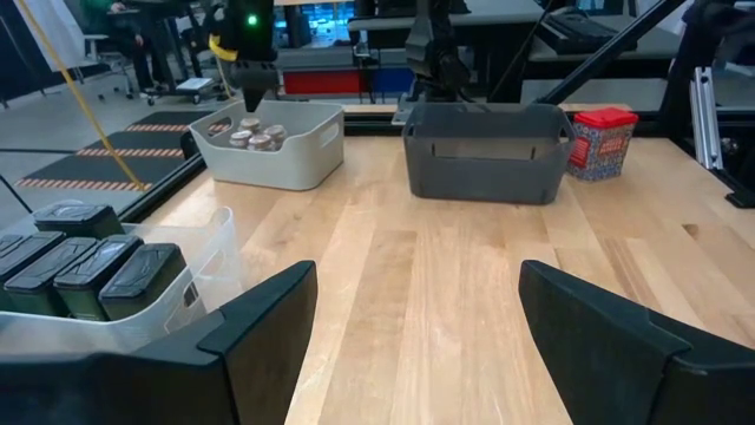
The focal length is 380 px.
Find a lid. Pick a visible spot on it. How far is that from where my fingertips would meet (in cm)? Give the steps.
Where the fingertips would meet: at (416, 283), depth ≈ 11.0 cm
Lid: at (611, 117), depth ≈ 46.5 cm
Forward = object depth − fingertip depth = 46.5 − 11.0 = 35.5 cm
Right of the fingertips ≈ 27.4 cm
Down from the fingertips ≈ -14.1 cm
Total distance = √(forward² + right² + down²) = √(35.5² + 27.4² + (-14.1)²) = 47.0 cm
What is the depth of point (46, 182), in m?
2.63
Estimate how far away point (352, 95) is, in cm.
231.5
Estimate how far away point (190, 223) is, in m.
0.47
